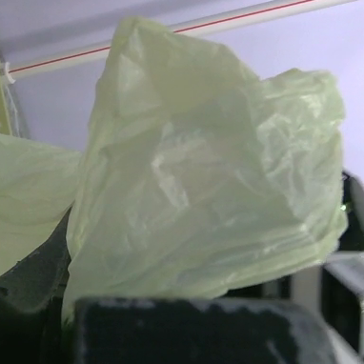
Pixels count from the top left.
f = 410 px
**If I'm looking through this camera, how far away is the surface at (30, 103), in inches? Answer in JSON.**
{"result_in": 30.9}

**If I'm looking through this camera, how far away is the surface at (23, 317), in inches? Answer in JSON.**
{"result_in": 1.6}

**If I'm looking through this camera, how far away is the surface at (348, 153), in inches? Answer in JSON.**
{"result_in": 35.8}

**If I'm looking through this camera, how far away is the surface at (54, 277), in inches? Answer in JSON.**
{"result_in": 3.2}

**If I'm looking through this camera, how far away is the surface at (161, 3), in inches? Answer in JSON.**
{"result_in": 28.0}

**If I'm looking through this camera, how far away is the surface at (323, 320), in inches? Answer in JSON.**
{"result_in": 11.1}

